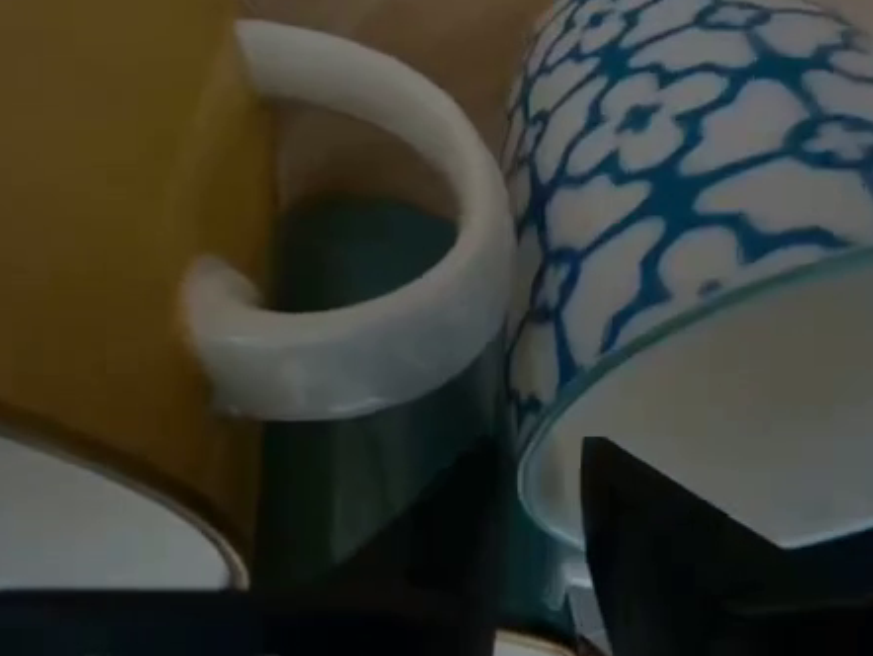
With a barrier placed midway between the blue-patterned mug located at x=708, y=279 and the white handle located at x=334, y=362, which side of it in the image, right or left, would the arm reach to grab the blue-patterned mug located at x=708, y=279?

Right.

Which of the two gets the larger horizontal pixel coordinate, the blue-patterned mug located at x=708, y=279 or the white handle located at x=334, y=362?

The blue-patterned mug.

